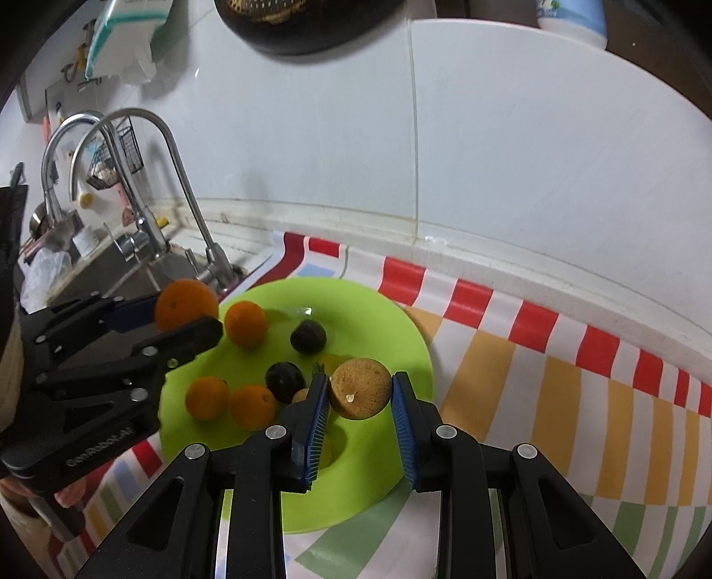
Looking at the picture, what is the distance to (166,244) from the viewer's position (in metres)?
0.442

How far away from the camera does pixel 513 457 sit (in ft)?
0.205

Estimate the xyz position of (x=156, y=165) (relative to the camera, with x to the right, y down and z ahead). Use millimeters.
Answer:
(-445, -308, 415)

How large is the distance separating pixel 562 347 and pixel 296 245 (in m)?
0.305

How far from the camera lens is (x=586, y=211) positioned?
14.8 cm

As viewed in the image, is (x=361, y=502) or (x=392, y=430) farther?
(x=392, y=430)

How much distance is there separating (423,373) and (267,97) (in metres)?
0.303

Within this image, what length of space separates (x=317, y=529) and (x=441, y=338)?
0.172 metres

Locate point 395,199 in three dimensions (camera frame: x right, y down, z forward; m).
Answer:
(0.033, -0.099, 0.241)

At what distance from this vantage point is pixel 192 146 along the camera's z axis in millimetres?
325

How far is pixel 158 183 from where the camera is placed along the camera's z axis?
46.1cm

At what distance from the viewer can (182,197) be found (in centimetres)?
44.6

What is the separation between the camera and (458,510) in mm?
46

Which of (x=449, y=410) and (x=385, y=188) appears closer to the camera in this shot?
(x=449, y=410)

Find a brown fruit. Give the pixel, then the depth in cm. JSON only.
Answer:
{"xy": [359, 388], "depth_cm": 10.9}

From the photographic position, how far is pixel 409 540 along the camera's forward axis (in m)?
0.116

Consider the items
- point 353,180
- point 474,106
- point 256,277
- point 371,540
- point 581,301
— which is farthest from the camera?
point 256,277

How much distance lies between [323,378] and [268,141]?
10.94 inches
